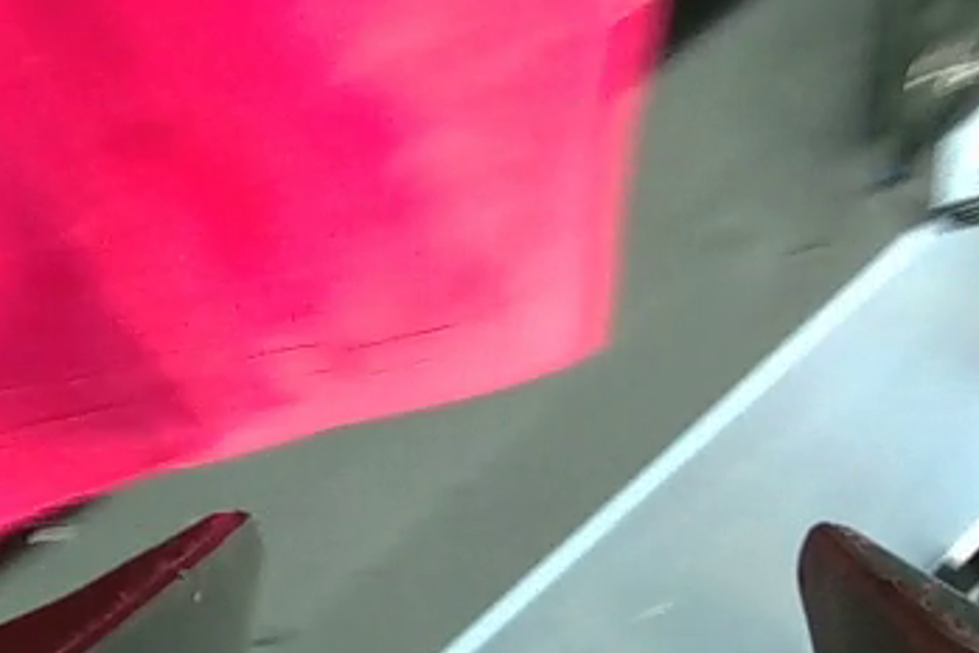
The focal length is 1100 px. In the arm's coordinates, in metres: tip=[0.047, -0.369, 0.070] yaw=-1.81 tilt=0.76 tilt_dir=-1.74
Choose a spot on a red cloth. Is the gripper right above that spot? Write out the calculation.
Red cloth: pixel (136, 102)
Where the gripper would land: (336, 369)
Error right in the picture ≈ -0.017 m
Error up in the picture ≈ 0.052 m
Picture right, in the arm's axes = (cos(yaw), sin(yaw)) = (cos(-1.81), sin(-1.81)) = (-0.237, -0.972)
Picture up, in the arm's axes = (-sin(yaw), cos(yaw)) = (0.972, -0.237)
Move = error right × picture right + error up × picture up = -0.017 × (-0.237, -0.972) + 0.052 × (0.972, -0.237) = (0.055, 0.004) m
New position = tip + move = (0.047, -0.369) + (0.055, 0.004) = (0.102, -0.365) m
Distance to move = √(0.055² + 0.004²) = 0.055 m
Lined up (within 0.02 m)? 0.055 ≥ 0.02, so no
